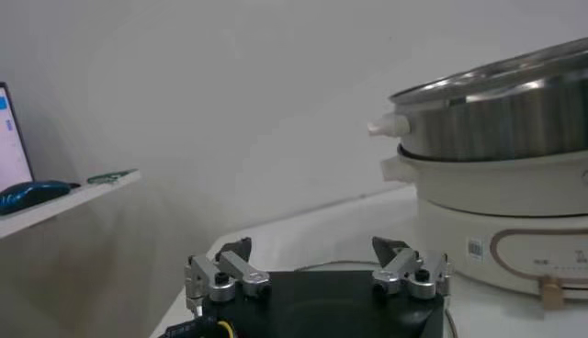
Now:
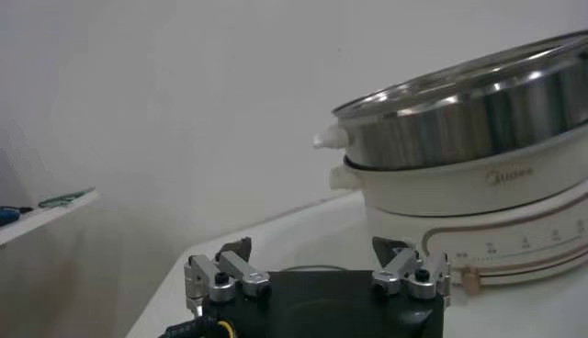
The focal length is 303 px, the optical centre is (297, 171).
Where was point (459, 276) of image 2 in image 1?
[536, 286]
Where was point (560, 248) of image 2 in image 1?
out of view
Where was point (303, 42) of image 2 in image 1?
[352, 29]
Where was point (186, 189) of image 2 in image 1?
[224, 176]
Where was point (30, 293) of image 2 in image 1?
[74, 266]
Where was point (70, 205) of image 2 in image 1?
[115, 182]
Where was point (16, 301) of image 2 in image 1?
[62, 272]
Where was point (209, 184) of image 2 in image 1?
[247, 172]
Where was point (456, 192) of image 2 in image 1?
[538, 189]
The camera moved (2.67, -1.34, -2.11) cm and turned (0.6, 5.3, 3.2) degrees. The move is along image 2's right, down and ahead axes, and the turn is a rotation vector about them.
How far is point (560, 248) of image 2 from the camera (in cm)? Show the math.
In image 1: out of view, so can't triangulate
Depth by eye ≈ 28.4 cm
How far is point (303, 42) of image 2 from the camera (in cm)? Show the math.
In image 1: (352, 29)
Lens distortion: small
With the camera's turn undone = (352, 29) rotated by (-0.6, -5.3, -3.2) degrees = (316, 32)
Shift in x = 316 − 303 = 13 px
Pixels from centre = 316 − 297 = 19 px
Depth = (focal length × move right − pixels from centre × move ahead) ÷ shift = (303 × 2.67 − 19 × (-2.11)) ÷ 13 = (809.01 − (-40.09)) ÷ 13 = 849.1 ÷ 13 = 65.3 cm
